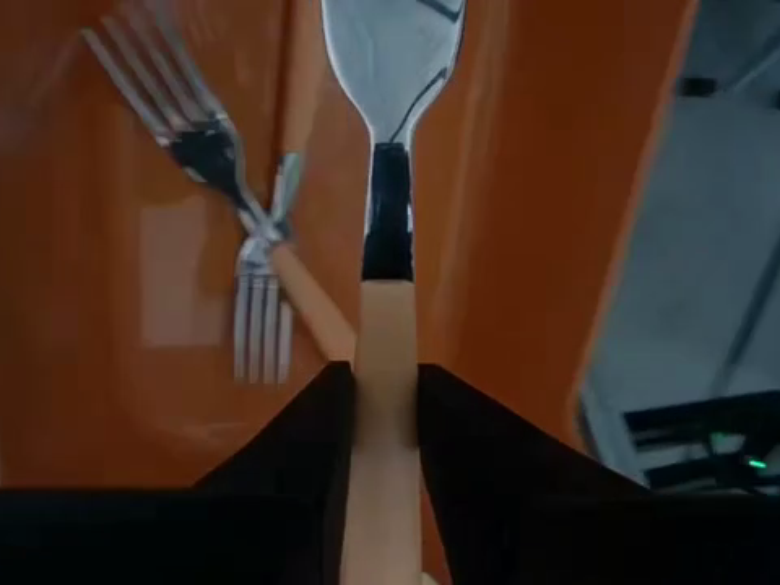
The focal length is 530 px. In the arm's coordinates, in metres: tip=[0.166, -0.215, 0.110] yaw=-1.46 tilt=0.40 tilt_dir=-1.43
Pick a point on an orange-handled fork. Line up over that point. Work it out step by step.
Orange-handled fork: pixel (385, 259)
Spot straight below the gripper: (251, 254)
Offset right in the image ≈ -0.002 m
Offset up in the image ≈ 0.027 m
Image right, in the arm's axes = (cos(yaw), sin(yaw)) = (cos(-1.46), sin(-1.46)) = (0.111, -0.994)
Image up, in the arm's axes = (-sin(yaw), cos(yaw)) = (0.994, 0.111)
Move = offset right × image right + offset up × image up = -0.002 × (0.111, -0.994) + 0.027 × (0.994, 0.111) = (0.027, 0.005) m
Goal = tip + move = (0.166, -0.215) + (0.027, 0.005) = (0.193, -0.210) m
Length of the move = √(0.027² + 0.005²) = 0.027 m
Already lined up (within 0.02 m)? 0.027 ≥ 0.02, so no
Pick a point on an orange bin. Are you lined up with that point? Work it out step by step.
Orange bin: pixel (551, 244)
Spot straight below the gripper: (251, 254)
Offset right in the image ≈ 0.113 m
Offset up in the image ≈ 0.004 m
Image right, in the arm's axes = (cos(yaw), sin(yaw)) = (cos(-1.46), sin(-1.46)) = (0.111, -0.994)
Image up, in the arm's axes = (-sin(yaw), cos(yaw)) = (0.994, 0.111)
Move = offset right × image right + offset up × image up = 0.113 × (0.111, -0.994) + 0.004 × (0.994, 0.111) = (0.017, -0.112) m
Goal = tip + move = (0.166, -0.215) + (0.017, -0.112) = (0.183, -0.327) m
Length of the move = √(0.017² + (-0.112)²) = 0.113 m
Lined up (within 0.02 m)? 0.113 ≥ 0.02, so no
